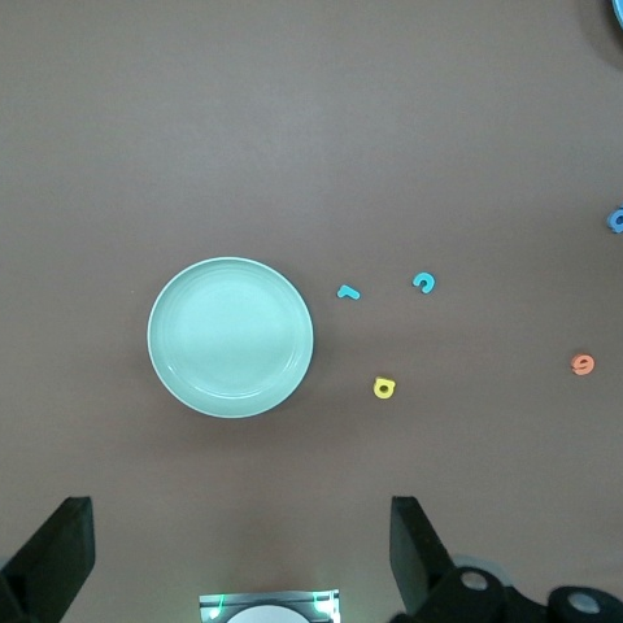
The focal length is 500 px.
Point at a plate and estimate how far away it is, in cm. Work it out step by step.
Location: (229, 327)
Opposite edges: (148, 337), (312, 337)
Span in pixels = 312 - 148 = 164 px
Actual span ~ 19.7 cm
Depth = focal length * actual span / span in pixels = 500 * 19.7 / 164 = 60.1 cm
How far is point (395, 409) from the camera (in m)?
0.647
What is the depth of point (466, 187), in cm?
59.4
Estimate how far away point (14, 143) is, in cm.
58.2
